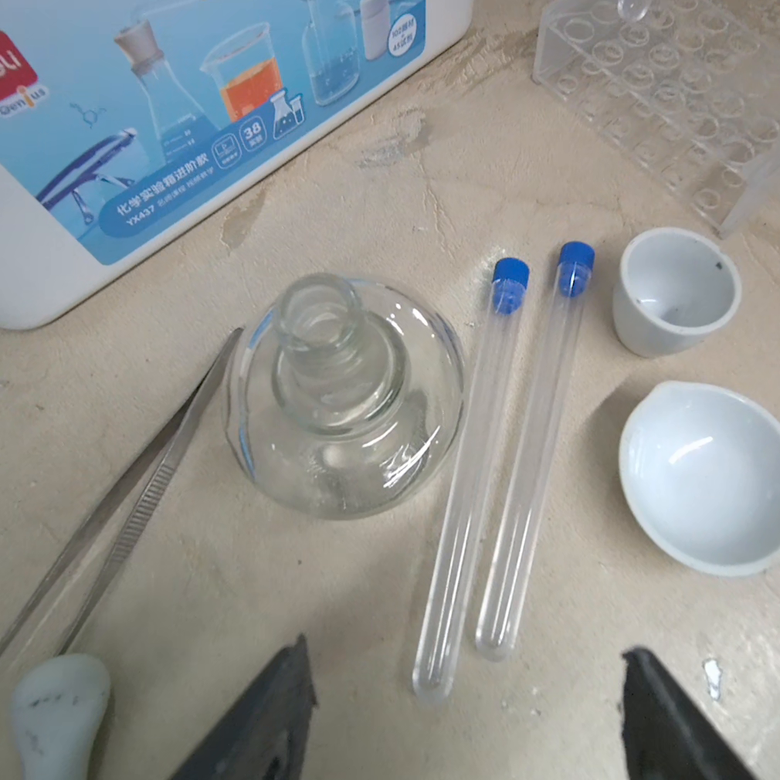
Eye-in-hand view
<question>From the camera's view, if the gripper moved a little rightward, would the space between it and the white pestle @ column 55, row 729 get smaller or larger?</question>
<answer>larger</answer>
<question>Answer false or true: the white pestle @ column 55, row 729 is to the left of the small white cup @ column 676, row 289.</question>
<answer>true</answer>
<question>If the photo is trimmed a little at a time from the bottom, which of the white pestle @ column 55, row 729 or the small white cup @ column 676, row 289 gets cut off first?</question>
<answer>the white pestle</answer>
